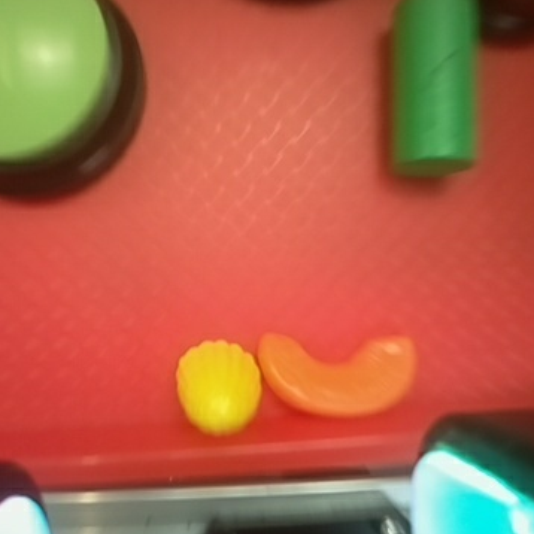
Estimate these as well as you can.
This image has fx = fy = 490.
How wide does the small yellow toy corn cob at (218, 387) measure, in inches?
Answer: 1.2 in.
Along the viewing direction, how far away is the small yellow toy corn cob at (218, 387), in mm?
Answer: 162 mm.
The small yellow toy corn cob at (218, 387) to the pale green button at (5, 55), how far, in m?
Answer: 0.125 m.
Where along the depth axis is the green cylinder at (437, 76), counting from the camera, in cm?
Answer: 16.5 cm.
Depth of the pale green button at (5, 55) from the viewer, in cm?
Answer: 14.8 cm.
